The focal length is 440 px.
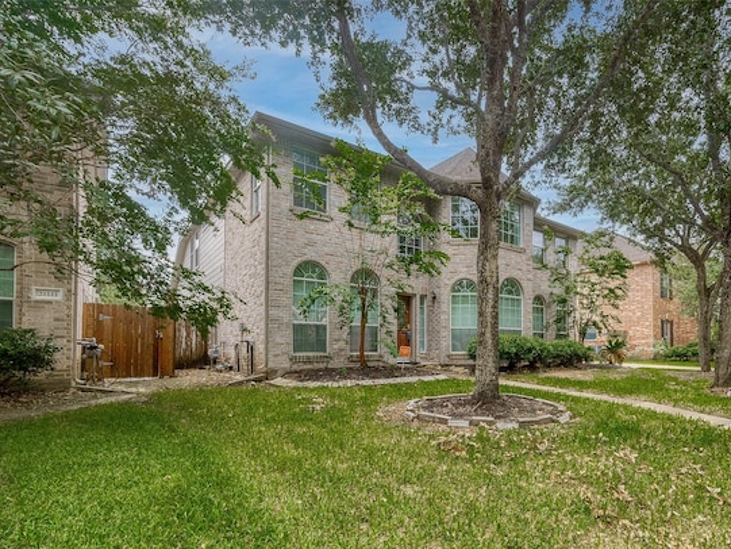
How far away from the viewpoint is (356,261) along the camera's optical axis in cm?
1371

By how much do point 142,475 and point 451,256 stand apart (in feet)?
42.3

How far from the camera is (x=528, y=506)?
11.3ft

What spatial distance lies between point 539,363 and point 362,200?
8611 millimetres

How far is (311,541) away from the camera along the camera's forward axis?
115 inches

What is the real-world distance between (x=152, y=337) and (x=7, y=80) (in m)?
10.6

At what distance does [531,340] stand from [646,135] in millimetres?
6972

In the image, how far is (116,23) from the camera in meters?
7.11

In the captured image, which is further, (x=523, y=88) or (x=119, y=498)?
(x=523, y=88)

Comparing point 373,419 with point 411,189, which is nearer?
point 373,419

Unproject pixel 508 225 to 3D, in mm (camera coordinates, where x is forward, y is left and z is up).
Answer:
(16680, -5598, 1921)

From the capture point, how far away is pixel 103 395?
957cm

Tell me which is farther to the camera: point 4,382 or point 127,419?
point 4,382

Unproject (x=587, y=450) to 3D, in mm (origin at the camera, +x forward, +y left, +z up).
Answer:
(4880, -2554, -2028)

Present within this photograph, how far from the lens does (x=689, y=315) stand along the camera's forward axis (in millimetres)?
26077

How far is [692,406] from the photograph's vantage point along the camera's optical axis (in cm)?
790

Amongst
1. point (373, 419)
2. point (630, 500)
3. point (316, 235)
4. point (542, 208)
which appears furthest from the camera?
point (542, 208)

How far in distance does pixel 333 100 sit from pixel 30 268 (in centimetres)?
740

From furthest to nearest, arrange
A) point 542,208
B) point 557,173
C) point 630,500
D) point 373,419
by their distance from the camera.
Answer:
1. point 542,208
2. point 557,173
3. point 373,419
4. point 630,500

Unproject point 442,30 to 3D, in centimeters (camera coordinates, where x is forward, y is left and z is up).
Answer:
(884, -159, 499)

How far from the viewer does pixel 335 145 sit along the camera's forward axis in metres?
12.0

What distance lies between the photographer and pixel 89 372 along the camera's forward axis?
37.9ft

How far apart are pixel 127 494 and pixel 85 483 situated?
1.92ft
